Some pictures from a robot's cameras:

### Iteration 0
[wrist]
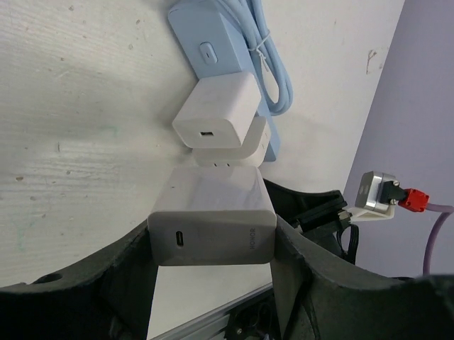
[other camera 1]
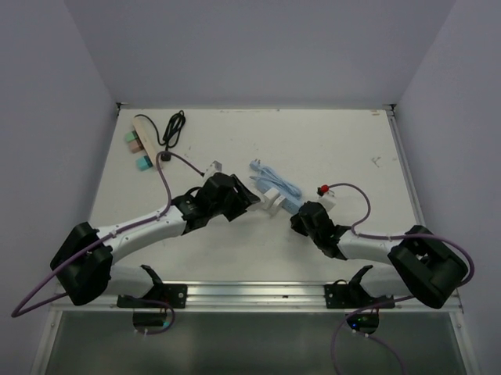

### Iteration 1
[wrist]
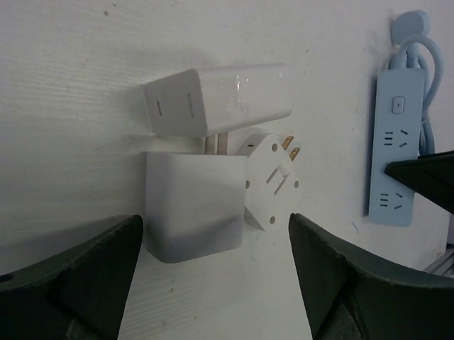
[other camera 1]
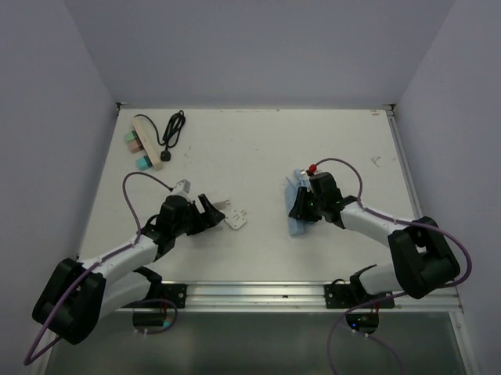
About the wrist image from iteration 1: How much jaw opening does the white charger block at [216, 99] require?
0.026 metres

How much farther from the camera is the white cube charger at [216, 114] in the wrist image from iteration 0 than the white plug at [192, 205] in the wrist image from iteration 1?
0.058 metres

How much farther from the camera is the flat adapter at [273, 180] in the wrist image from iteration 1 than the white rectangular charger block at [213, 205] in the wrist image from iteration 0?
0.083 metres

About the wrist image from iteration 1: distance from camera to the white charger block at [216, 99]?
0.114 metres

